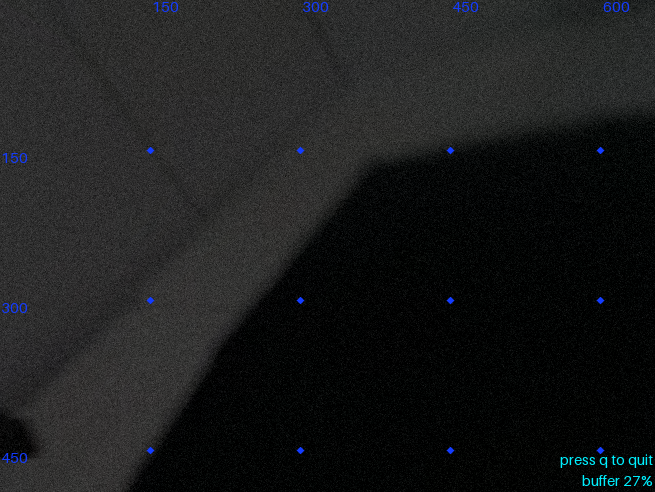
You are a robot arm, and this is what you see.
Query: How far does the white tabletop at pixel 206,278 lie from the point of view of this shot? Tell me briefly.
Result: Estimated at 711 millimeters.
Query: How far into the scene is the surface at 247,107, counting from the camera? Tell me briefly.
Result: About 1012 millimeters.
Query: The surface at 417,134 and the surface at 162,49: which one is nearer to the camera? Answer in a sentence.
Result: The surface at 417,134 is closer.
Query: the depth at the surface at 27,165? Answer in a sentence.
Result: It's roughly 787 millimeters from the lens.
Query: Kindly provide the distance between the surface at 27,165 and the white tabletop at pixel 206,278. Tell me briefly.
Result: Roughly 287 millimeters in a straight line.
